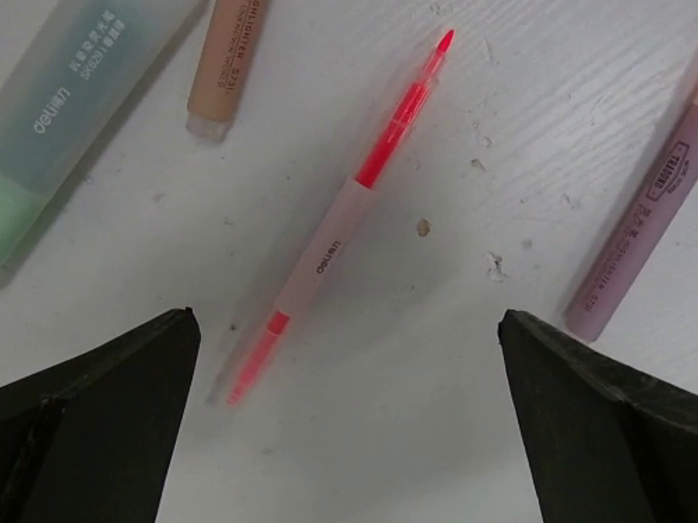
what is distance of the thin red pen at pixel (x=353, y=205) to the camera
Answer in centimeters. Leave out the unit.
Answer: 16.0
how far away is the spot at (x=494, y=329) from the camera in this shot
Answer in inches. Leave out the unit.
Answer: 7.1
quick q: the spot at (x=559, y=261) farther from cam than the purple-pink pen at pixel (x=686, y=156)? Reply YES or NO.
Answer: YES
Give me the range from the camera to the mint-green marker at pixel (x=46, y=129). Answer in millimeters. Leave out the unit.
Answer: 138
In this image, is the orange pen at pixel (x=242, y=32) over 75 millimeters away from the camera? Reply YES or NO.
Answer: YES
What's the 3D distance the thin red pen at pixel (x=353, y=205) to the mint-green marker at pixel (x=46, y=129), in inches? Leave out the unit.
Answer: 3.2
